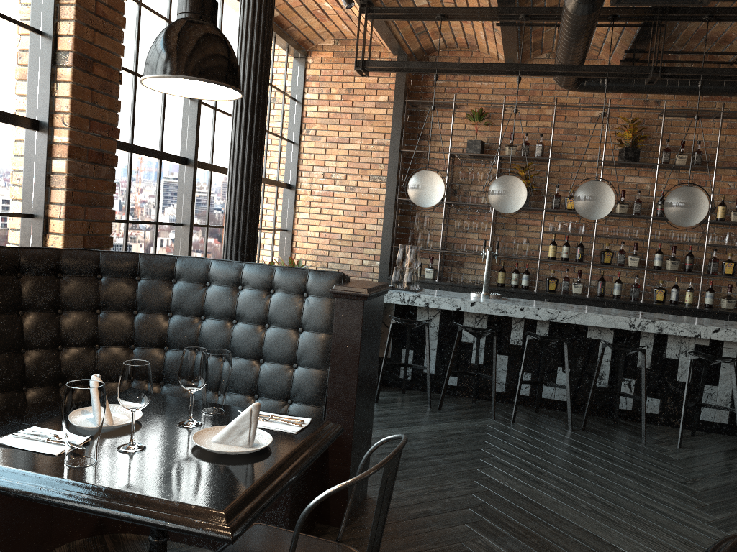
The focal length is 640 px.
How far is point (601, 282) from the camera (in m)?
7.152
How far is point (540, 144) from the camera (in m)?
7.266
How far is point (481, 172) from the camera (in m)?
7.346
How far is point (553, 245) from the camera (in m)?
7.289
